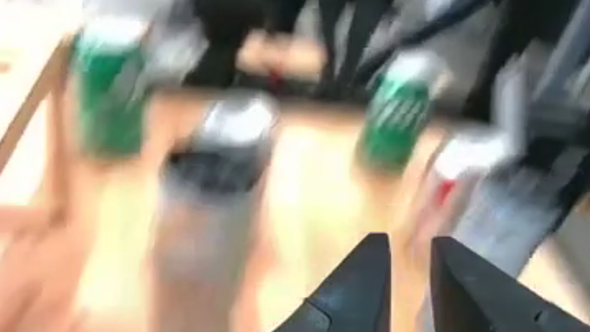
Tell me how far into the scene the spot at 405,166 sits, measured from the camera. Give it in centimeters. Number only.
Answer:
61.3
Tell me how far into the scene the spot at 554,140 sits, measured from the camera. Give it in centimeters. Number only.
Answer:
76.1
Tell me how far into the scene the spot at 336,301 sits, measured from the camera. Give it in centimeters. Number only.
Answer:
7.4
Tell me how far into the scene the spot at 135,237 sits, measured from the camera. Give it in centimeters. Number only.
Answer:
46.7
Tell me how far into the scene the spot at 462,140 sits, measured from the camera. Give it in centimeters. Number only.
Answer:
45.6
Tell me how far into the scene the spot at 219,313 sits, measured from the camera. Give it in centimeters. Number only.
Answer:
35.2
